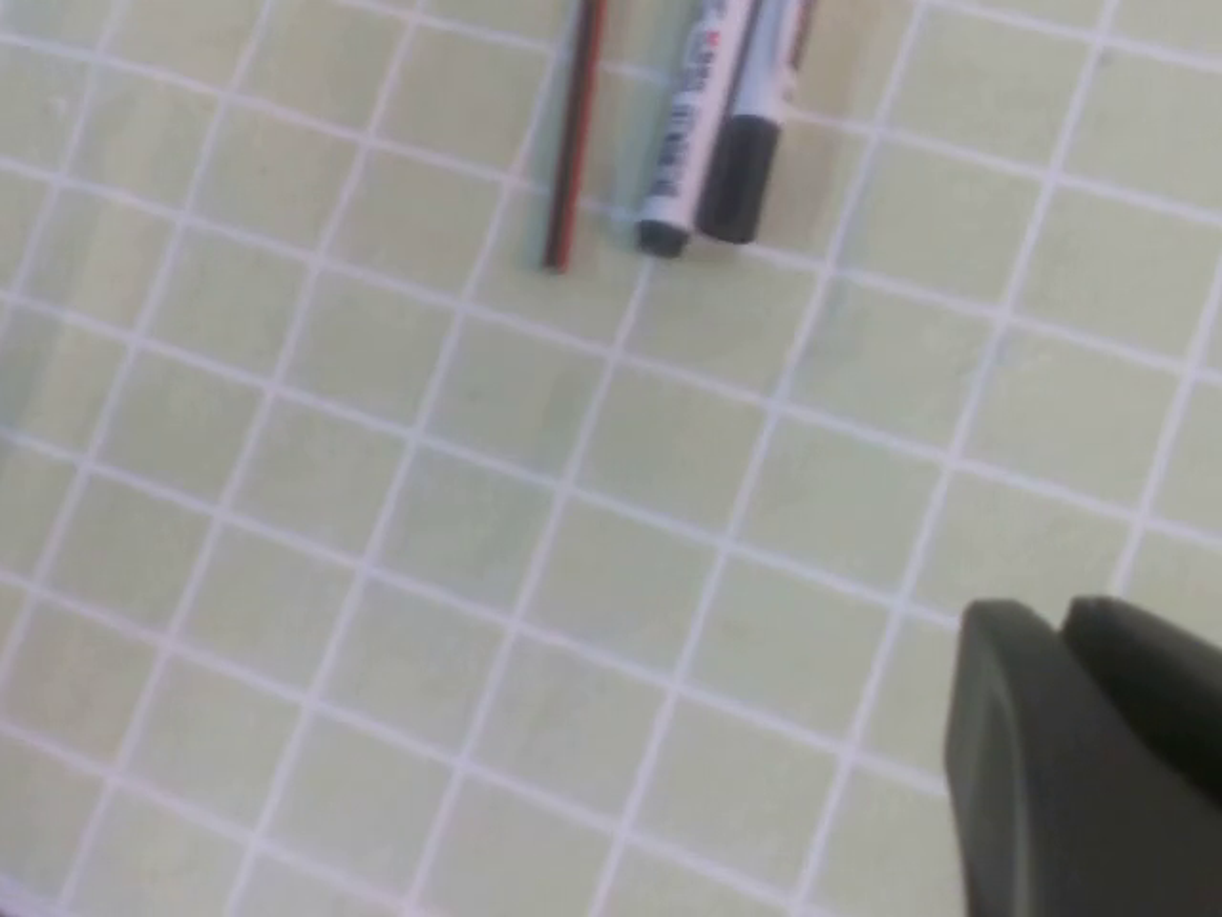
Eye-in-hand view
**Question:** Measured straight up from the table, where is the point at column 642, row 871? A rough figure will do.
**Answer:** ~0 centimetres

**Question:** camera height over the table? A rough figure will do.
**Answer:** ~31 centimetres

